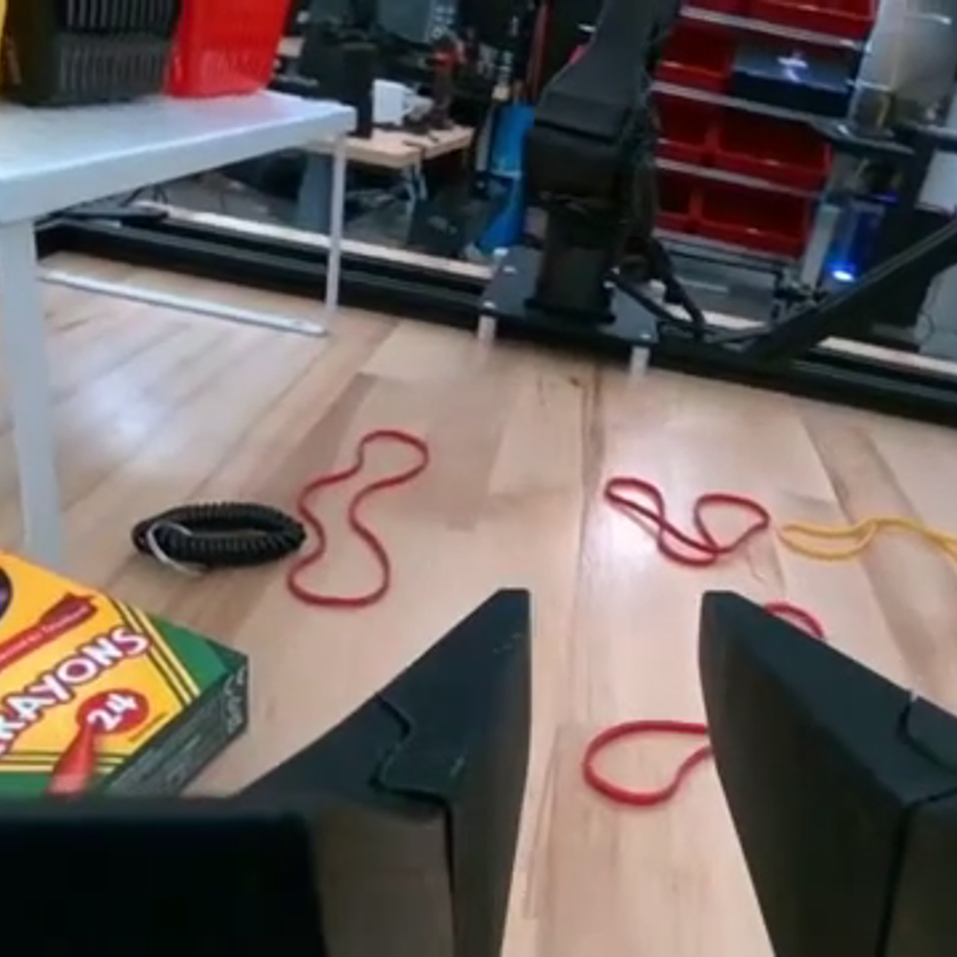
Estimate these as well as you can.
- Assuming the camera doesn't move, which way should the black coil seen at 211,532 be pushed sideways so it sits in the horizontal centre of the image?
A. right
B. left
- A.
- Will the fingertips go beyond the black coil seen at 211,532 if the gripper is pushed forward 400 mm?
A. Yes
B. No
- A.
